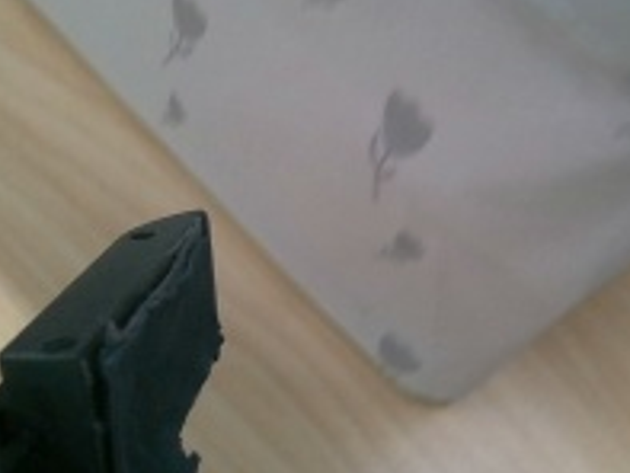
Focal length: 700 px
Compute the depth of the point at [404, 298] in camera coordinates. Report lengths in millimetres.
It's 240 millimetres away.
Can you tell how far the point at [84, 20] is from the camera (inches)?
Depth: 11.9 inches.
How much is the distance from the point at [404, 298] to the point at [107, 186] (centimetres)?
Approximately 13.7 centimetres.
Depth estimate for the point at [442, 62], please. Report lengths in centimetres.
I'd estimate 17.5 centimetres.
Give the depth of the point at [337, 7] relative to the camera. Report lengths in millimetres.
Maybe 191 millimetres.
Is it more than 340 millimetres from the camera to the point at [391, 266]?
no
